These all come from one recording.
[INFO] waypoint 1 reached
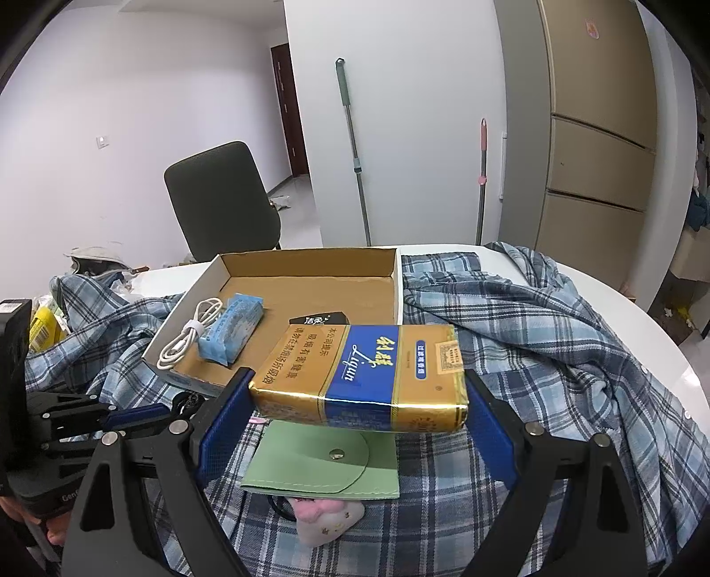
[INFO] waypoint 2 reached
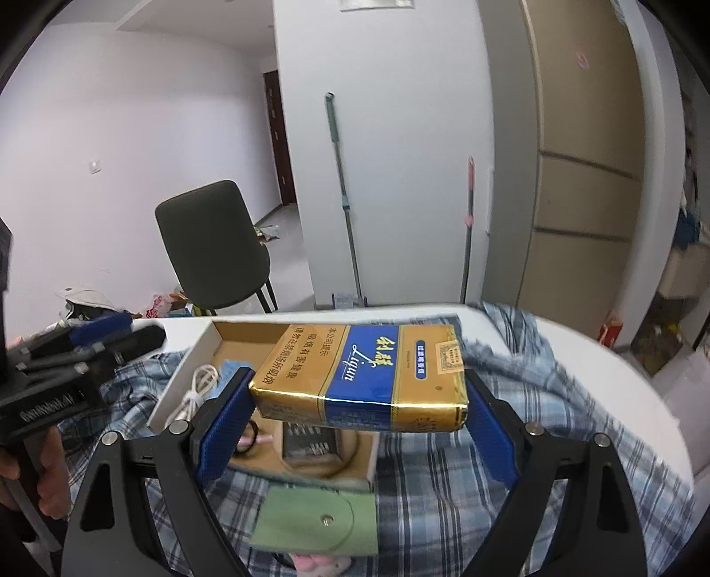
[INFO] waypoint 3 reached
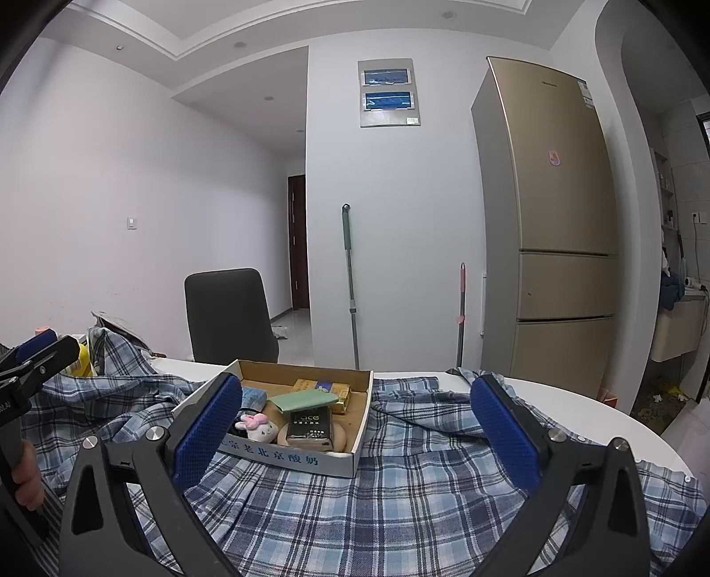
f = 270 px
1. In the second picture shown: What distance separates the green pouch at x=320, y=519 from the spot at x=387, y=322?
28.2 cm
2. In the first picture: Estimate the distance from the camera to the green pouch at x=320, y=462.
14.8 cm
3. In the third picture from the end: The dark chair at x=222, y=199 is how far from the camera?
90.3 cm
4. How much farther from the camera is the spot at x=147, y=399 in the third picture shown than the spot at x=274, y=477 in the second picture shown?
10.3 cm
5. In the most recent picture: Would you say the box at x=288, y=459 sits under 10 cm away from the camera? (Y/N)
N
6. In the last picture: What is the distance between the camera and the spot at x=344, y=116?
129.3 cm
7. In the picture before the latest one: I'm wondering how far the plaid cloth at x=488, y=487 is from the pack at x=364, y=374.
19.7 cm
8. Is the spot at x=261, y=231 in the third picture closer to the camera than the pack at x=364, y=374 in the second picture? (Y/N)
N
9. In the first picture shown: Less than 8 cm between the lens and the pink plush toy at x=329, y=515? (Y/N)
N
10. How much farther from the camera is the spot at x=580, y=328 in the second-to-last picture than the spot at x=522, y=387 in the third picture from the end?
69.2 cm
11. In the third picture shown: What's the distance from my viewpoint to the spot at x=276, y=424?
33.0 cm
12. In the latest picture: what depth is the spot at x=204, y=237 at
225.3 cm
